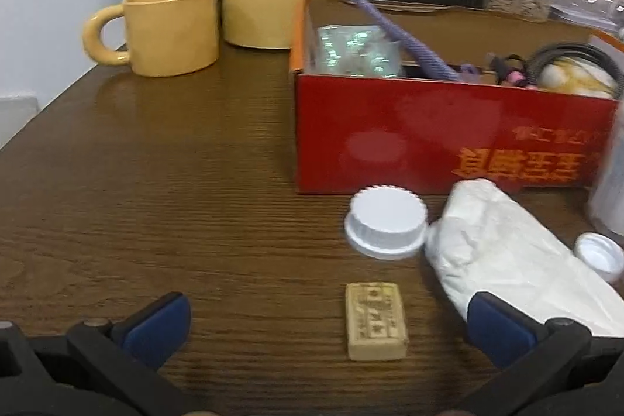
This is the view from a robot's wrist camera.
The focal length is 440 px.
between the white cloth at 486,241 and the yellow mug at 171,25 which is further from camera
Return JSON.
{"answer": "yellow mug"}

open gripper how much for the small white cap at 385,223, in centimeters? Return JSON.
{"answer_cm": 4}

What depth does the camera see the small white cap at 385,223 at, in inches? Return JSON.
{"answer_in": 8}

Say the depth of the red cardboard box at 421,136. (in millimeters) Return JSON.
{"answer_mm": 219}

